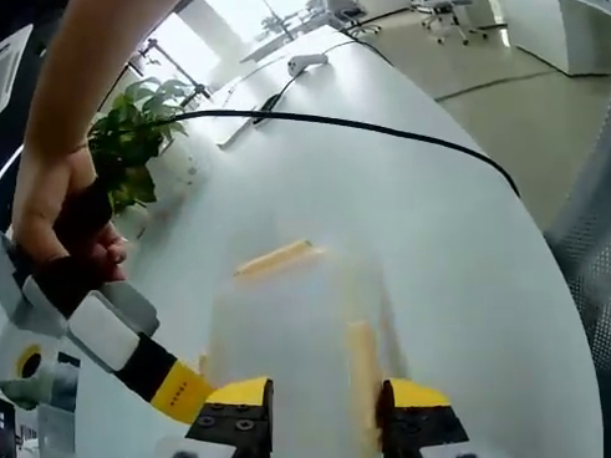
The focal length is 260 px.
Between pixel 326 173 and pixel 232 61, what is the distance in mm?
3896

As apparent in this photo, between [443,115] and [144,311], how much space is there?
0.349 m

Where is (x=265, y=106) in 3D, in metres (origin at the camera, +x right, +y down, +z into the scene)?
(-0.107, -0.314, 0.619)

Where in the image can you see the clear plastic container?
(291, 362)

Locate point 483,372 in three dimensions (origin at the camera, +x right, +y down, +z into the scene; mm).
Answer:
(111, 88, 119)

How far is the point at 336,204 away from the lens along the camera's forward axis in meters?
0.279

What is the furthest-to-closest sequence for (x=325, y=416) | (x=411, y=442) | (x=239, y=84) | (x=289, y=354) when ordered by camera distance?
(x=239, y=84) > (x=289, y=354) > (x=325, y=416) > (x=411, y=442)

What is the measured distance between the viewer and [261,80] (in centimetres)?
95.3

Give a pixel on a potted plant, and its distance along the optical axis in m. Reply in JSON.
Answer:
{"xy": [130, 144], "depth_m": 0.446}

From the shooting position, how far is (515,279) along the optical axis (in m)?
0.137

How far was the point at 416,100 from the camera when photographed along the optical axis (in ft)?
1.041

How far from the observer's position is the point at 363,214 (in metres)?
0.250

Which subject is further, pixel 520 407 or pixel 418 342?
pixel 418 342

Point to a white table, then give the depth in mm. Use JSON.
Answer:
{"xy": [434, 238], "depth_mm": 193}

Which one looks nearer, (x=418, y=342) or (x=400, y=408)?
(x=400, y=408)

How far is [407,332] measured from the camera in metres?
0.164

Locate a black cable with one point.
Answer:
(347, 123)

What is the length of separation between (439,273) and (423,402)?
0.120m

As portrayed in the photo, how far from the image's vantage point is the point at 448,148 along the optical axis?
23.7cm

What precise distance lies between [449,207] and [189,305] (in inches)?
13.41

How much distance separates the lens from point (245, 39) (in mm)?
3164
